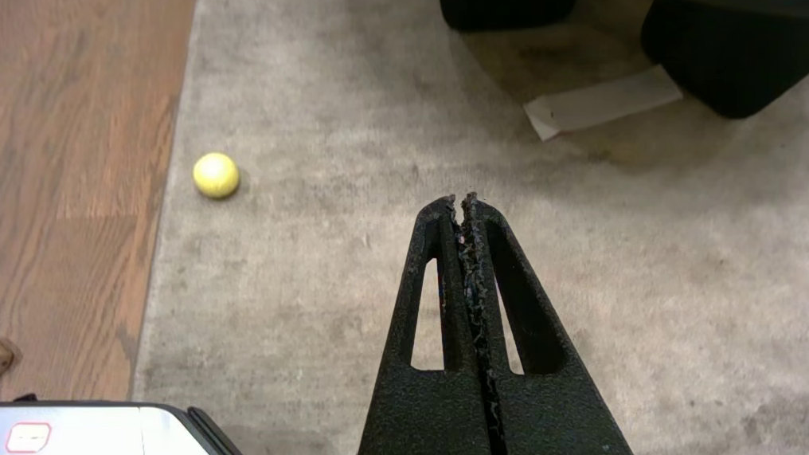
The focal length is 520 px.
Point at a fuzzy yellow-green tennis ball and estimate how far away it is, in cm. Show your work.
Position in the image: (214, 173)
Opposite edges: (205, 154), (226, 196)
Apparent span = √((226 − 205)² + (196 − 154)²) = 47 px
Physical span ≈ 6.7 cm
Distance = focal length × physical span / apparent span = 520 × 6.7 / 47 = 74.1 cm
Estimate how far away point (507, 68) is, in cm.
91.8
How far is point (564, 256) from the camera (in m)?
0.753
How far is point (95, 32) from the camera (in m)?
0.965
